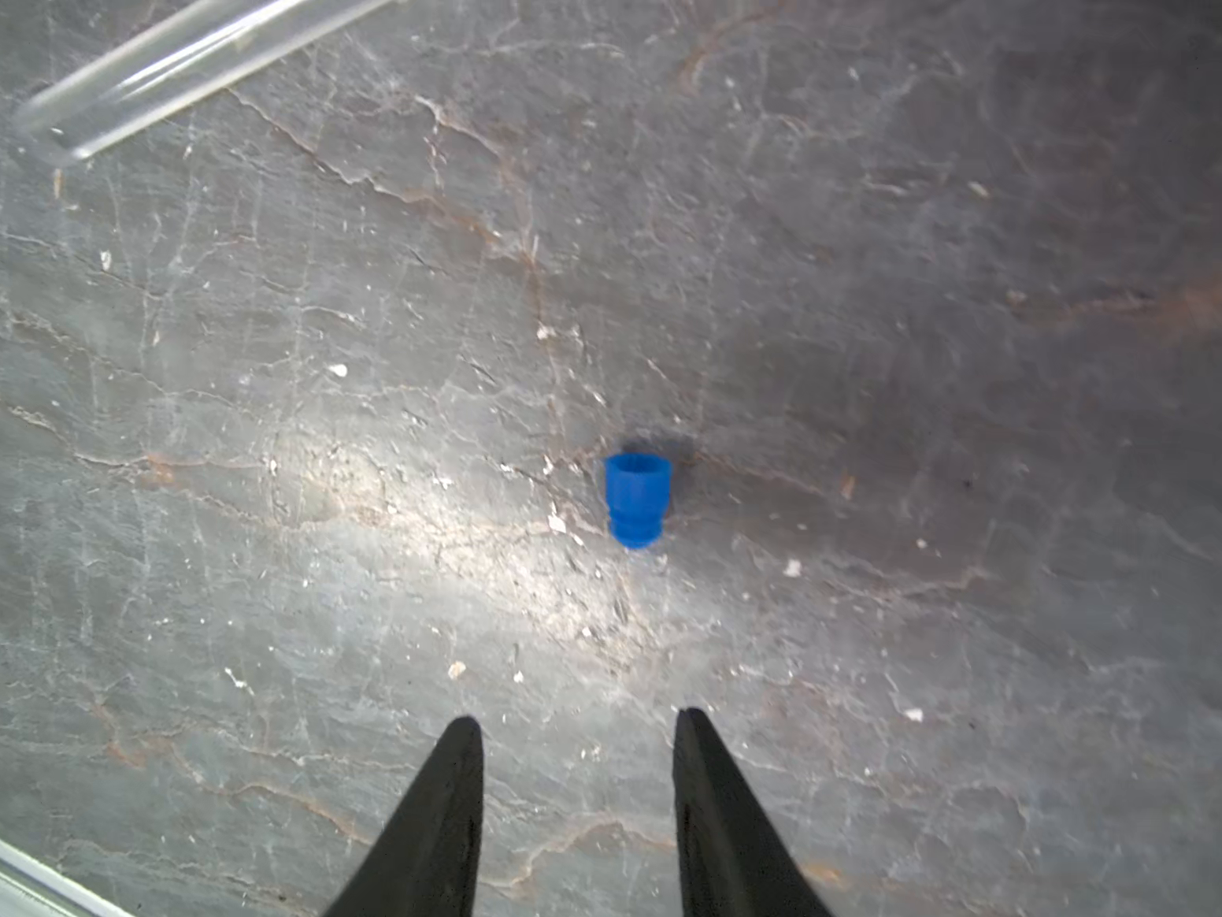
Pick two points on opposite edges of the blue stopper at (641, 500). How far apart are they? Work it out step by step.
True size: about 1.5 cm
Edges: (606, 500), (668, 500)
Size in pixels = 668 - 606 = 62 px
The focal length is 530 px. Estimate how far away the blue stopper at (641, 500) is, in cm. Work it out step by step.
Distance = focal length * true size / size in pixels = 530 * 1.5 / 62 = 12.8 cm
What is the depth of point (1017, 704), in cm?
14.3
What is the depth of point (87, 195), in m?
0.14
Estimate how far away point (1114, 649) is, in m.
0.14
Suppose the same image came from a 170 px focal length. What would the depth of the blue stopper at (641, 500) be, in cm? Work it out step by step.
Distance = focal length * true size / size in pixels = 170 * 1.5 / 62 = 4.1 cm
